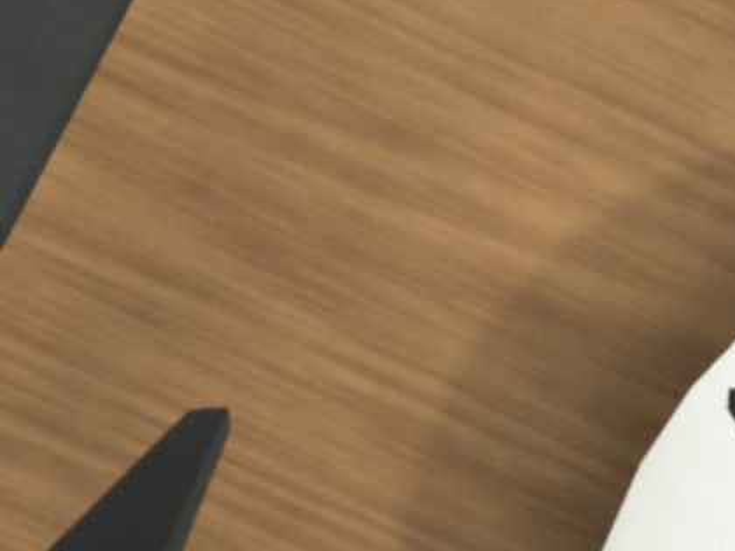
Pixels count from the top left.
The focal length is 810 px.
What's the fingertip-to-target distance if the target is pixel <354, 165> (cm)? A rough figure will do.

About 8 centimetres straight-line.

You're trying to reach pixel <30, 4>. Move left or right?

left

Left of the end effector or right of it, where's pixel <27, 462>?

For pixel <27, 462>, it's left.

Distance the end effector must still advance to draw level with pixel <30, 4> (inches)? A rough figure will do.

Roughly 4 inches.

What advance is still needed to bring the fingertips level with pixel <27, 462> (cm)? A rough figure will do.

Something like 5 centimetres.

